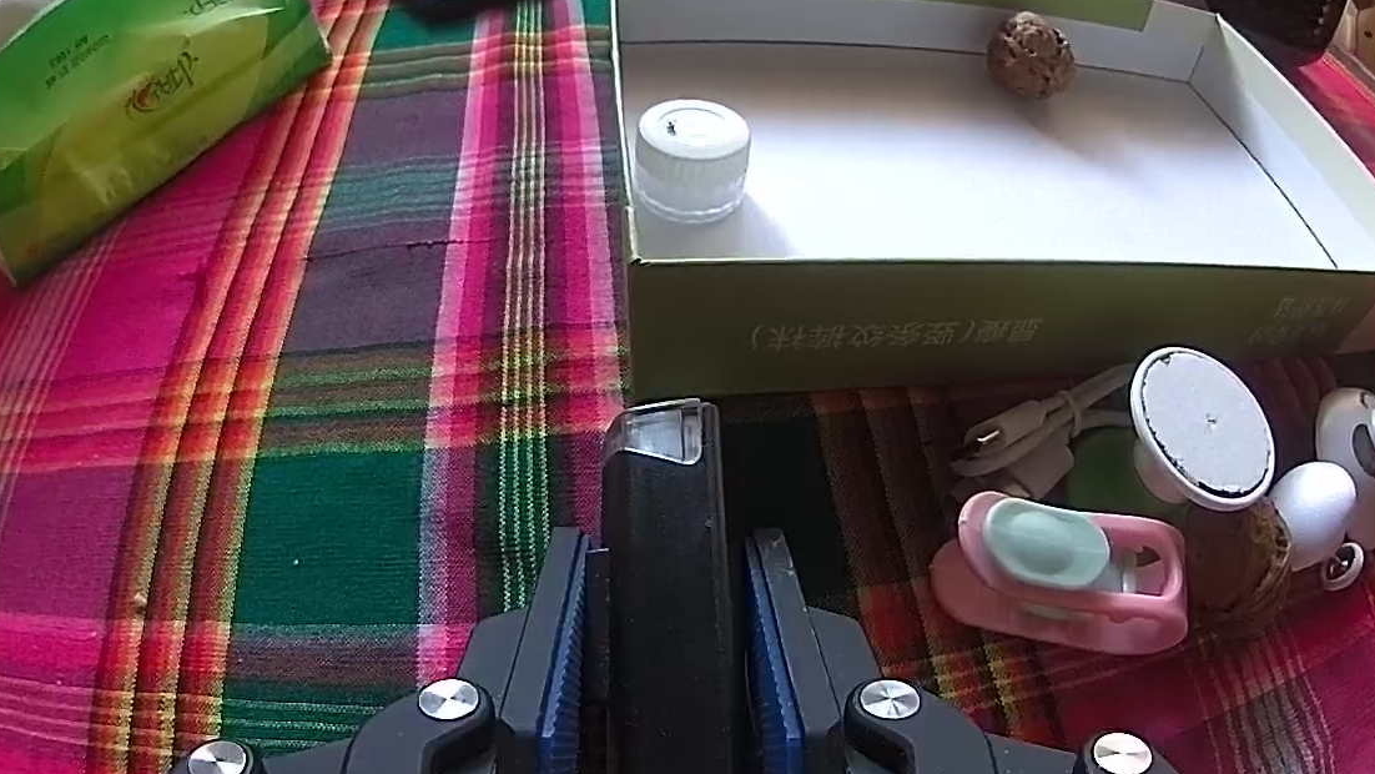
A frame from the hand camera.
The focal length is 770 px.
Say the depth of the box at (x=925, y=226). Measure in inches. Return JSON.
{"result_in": 7.3}
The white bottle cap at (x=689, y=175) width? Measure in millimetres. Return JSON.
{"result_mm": 26}
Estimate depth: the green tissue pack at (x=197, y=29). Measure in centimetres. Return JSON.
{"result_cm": 18.7}
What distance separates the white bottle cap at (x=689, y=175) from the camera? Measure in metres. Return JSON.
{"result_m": 0.169}
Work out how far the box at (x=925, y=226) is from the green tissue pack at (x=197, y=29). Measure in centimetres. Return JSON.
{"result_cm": 21.7}
